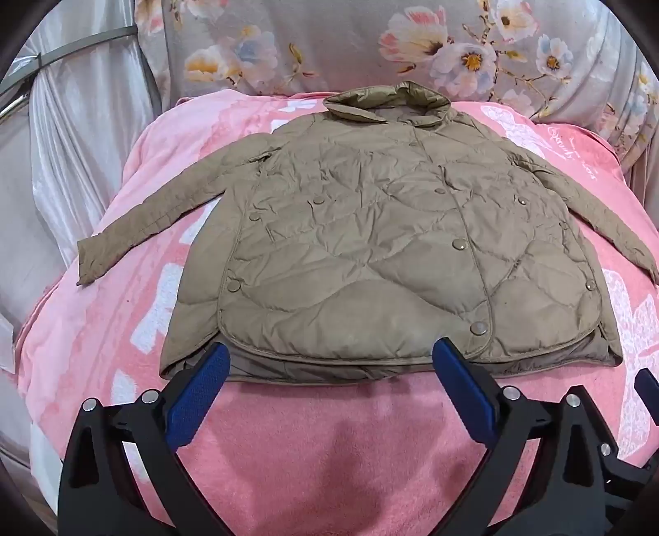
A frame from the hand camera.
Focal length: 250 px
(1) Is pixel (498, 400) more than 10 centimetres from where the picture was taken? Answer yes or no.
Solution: no
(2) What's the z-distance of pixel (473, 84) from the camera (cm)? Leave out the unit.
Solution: 51
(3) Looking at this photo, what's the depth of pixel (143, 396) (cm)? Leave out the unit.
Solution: 6
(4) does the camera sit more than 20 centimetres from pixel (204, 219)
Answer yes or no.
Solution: yes
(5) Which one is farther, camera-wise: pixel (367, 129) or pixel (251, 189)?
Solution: pixel (367, 129)
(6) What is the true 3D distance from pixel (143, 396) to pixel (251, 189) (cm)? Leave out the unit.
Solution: 30
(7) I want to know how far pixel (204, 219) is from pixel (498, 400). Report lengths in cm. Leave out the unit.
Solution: 37
